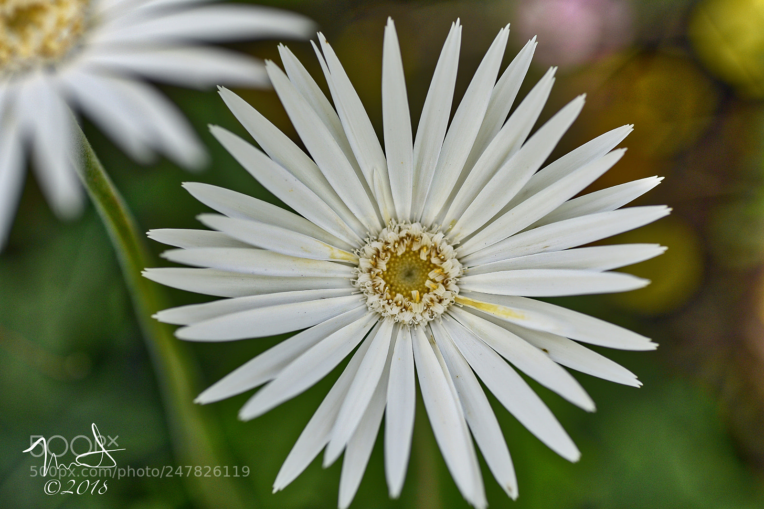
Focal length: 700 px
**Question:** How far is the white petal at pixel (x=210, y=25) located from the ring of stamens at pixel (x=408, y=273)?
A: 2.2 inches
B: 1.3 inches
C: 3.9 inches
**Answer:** A: 2.2 inches

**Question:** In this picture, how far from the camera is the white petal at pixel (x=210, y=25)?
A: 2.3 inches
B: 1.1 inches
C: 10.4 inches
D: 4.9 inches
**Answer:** D: 4.9 inches

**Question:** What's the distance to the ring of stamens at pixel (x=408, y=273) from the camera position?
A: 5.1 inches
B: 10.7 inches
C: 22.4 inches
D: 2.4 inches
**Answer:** A: 5.1 inches

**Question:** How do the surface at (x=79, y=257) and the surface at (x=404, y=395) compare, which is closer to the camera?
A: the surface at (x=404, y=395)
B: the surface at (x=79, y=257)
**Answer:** A: the surface at (x=404, y=395)

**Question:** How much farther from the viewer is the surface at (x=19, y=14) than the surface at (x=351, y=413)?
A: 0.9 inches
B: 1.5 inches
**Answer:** B: 1.5 inches

